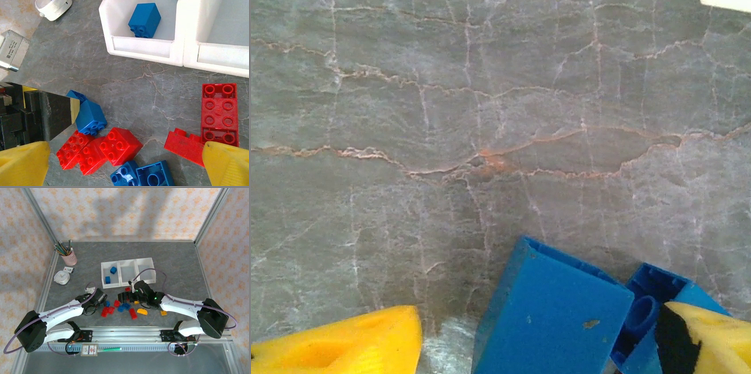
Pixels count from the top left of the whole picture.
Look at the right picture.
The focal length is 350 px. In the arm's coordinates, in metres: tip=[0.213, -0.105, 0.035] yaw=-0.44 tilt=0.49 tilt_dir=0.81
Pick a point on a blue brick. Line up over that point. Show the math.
Blue brick: pixel (548, 330)
Going straight down, the gripper lands at: (535, 322)
Offset right in the picture ≈ 0.003 m
Offset up in the picture ≈ -0.001 m
Picture right, in the arm's axes = (cos(yaw), sin(yaw)) = (cos(-0.44), sin(-0.44)) = (0.905, -0.426)
Picture up, in the arm's axes = (-sin(yaw), cos(yaw)) = (0.426, 0.905)
Move = offset right · picture right + offset up · picture up = 0.003 · (0.905, -0.426) + (-0.001) · (0.426, 0.905) = (0.002, -0.002) m
New position = tip + move = (0.213, -0.105) + (0.002, -0.002) = (0.215, -0.107) m
Length of the move = √(0.002² + (-0.002)²) = 0.003 m
Lined up already (within 0.02 m)? 0.003 < 0.02, so yes
